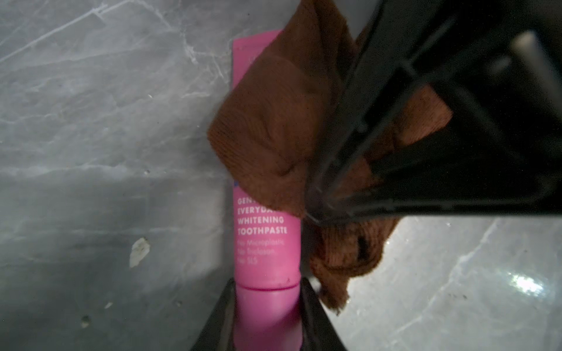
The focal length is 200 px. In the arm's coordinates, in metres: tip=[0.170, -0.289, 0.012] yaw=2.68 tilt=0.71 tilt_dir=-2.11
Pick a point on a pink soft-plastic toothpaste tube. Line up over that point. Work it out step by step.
Pink soft-plastic toothpaste tube: pixel (263, 249)
Spot straight below the gripper: (273, 286)
Gap right in the picture ≈ -0.006 m
Gap up in the picture ≈ 0.018 m
Picture right, in the arm's axes = (cos(yaw), sin(yaw)) = (cos(2.68), sin(2.68)) = (-0.895, 0.445)
Picture up, in the arm's axes = (-sin(yaw), cos(yaw)) = (-0.445, -0.895)
Move = gap right * picture right + gap up * picture up = -0.006 * (-0.895, 0.445) + 0.018 * (-0.445, -0.895) = (-0.003, -0.019) m
New position = tip + move = (0.170, -0.289) + (-0.003, -0.019) = (0.167, -0.308) m
Distance to move = sqrt((-0.003)^2 + (-0.019)^2) = 0.019 m
Lined up before moving (within 0.02 m)? 0.019 < 0.02, so yes
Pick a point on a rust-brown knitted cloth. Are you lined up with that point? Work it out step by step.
Rust-brown knitted cloth: pixel (273, 127)
Spot straight below the gripper: (273, 286)
Gap right in the picture ≈ -0.002 m
Gap up in the picture ≈ 0.066 m
Picture right, in the arm's axes = (cos(yaw), sin(yaw)) = (cos(2.68), sin(2.68)) = (-0.895, 0.445)
Picture up, in the arm's axes = (-sin(yaw), cos(yaw)) = (-0.445, -0.895)
Move = gap right * picture right + gap up * picture up = -0.002 * (-0.895, 0.445) + 0.066 * (-0.445, -0.895) = (-0.028, -0.060) m
New position = tip + move = (0.170, -0.289) + (-0.028, -0.060) = (0.142, -0.349) m
Distance to move = sqrt((-0.028)^2 + (-0.060)^2) = 0.066 m
Lined up (within 0.02 m)? 0.066 >= 0.02, so no
